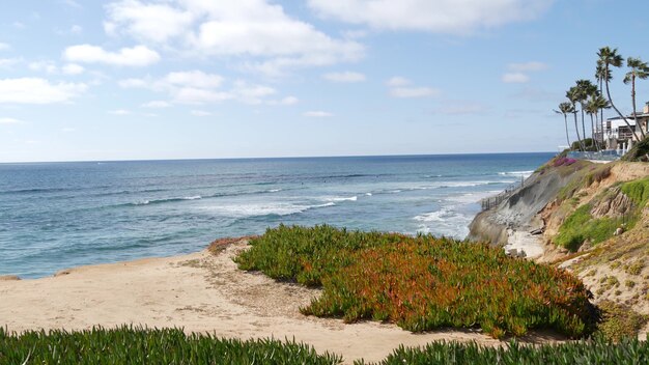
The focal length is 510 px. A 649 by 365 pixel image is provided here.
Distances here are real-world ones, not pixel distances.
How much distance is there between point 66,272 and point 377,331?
14.9 metres

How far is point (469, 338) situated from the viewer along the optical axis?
31.9 ft

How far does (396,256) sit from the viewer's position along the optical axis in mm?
14977

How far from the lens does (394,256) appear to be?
15.0 m

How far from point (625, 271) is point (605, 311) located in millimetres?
1755

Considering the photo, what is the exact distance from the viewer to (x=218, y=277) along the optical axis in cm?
1689

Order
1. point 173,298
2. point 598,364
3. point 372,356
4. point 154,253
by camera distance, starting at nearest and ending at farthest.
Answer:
point 598,364 < point 372,356 < point 173,298 < point 154,253

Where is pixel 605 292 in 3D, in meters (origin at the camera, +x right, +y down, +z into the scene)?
(6.54, 2.57, 11.91)

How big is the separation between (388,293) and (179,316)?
17.1 feet

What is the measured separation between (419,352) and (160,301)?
9.64m

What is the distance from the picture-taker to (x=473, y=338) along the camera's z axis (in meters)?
9.72

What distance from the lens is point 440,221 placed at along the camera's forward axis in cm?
4650

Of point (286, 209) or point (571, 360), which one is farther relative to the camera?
point (286, 209)

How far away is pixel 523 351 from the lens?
651cm

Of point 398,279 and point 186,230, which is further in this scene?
point 186,230

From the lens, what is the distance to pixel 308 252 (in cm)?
1695

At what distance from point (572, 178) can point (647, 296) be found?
3239cm

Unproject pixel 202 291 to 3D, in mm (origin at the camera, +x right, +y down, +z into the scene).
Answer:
(-3621, 3252, 15234)

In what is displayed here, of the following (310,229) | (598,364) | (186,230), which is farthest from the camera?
(186,230)

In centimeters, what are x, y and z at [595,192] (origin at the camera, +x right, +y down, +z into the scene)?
(1642, 60, 3103)

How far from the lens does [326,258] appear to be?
1599cm

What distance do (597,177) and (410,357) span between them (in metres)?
30.2
